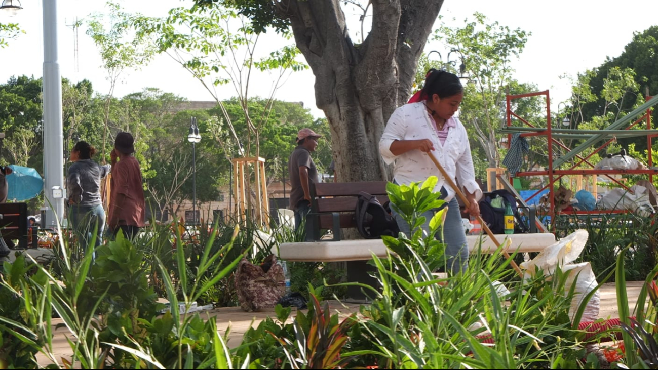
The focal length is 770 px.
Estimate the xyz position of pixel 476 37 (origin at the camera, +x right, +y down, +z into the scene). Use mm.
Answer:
(5640, -5659, 29500)

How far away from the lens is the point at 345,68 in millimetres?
7926

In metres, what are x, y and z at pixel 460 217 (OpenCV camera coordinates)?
(0.78, 0.19, 4.57)

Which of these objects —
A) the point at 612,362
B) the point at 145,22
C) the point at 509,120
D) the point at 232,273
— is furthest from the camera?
the point at 145,22

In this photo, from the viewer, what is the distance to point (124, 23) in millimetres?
28500

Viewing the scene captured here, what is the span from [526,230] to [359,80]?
7.25 ft

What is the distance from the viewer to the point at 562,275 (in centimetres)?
285

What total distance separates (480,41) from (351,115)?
901 inches

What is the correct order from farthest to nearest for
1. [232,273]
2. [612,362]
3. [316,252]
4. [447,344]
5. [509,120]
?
[509,120] → [232,273] → [316,252] → [612,362] → [447,344]

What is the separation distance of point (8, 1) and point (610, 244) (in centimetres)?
1712

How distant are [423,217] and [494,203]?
4664 millimetres

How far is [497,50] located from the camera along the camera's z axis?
98.4 feet

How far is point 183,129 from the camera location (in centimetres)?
6122

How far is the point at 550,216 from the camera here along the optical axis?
34.4ft

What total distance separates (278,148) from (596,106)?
2204 cm

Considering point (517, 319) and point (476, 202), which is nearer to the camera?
point (517, 319)

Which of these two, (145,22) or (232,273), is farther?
(145,22)

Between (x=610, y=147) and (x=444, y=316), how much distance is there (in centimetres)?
3279

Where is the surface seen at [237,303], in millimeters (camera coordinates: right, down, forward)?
(-774, 1005, 6508)

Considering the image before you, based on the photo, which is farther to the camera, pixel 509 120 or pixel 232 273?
pixel 509 120

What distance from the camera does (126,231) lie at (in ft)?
23.1

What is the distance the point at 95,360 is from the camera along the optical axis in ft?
5.97

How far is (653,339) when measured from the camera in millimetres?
2324
